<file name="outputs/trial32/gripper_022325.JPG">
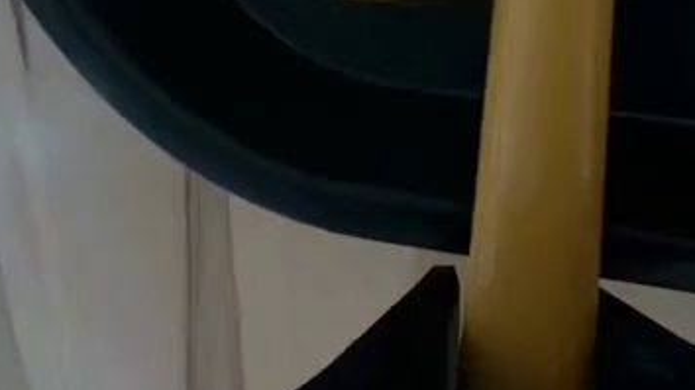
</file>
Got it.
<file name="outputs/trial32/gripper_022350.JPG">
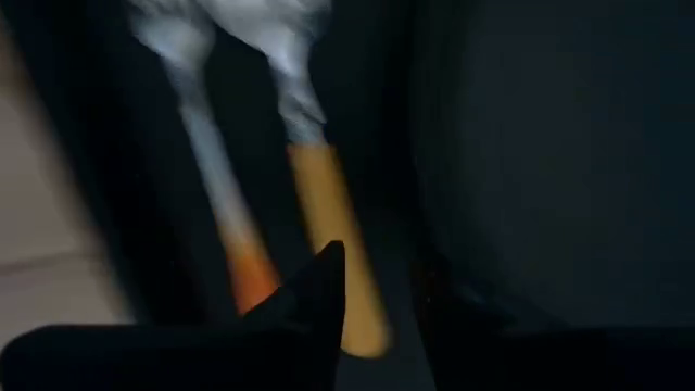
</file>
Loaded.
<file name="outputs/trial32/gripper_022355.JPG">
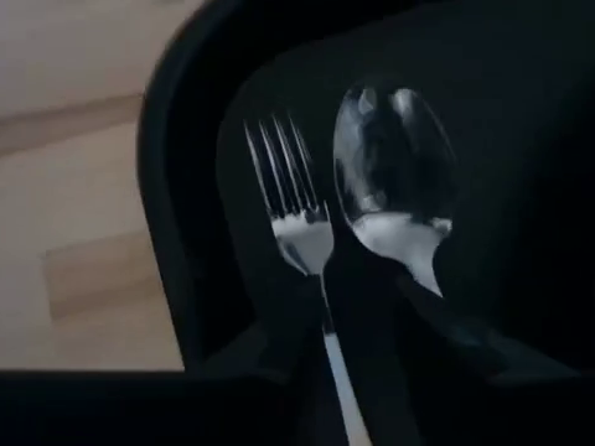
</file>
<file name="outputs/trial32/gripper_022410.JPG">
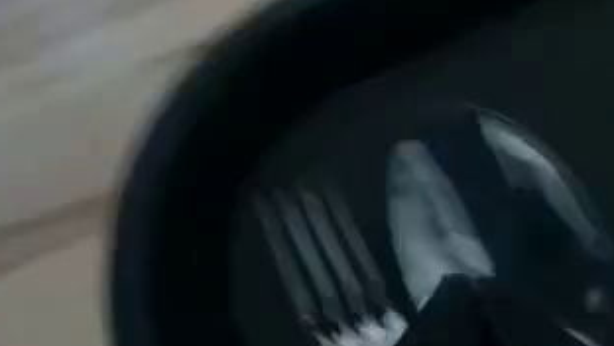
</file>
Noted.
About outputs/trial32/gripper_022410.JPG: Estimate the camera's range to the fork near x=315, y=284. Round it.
About 16cm
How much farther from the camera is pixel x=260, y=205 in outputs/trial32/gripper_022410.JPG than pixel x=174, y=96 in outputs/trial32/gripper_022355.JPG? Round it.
3cm
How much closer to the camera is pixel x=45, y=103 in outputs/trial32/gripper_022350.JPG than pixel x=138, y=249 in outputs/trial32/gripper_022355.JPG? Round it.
4cm
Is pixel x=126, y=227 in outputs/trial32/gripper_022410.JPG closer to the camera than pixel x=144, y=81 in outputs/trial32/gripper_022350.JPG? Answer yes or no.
No
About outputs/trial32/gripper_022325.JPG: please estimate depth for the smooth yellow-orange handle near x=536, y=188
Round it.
About 8cm
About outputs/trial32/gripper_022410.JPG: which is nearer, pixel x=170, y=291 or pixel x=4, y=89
Pixel x=170, y=291
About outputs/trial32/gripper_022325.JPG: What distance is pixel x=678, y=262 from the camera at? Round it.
About 9cm
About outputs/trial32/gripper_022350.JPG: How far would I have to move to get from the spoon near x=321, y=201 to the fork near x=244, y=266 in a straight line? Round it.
About 4cm
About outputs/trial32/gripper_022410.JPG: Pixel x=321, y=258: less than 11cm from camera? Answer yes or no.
No
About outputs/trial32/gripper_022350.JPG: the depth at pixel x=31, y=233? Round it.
About 15cm
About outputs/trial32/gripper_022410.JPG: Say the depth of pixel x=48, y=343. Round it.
About 18cm
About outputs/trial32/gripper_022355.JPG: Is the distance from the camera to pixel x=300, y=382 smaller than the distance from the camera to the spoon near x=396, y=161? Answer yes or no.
Yes
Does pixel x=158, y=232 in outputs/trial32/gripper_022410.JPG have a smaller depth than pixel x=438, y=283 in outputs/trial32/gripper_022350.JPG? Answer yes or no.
No
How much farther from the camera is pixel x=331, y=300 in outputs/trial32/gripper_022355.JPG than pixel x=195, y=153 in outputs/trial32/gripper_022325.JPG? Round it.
3cm
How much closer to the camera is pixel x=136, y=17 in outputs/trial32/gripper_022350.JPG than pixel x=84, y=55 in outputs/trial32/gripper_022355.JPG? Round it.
5cm
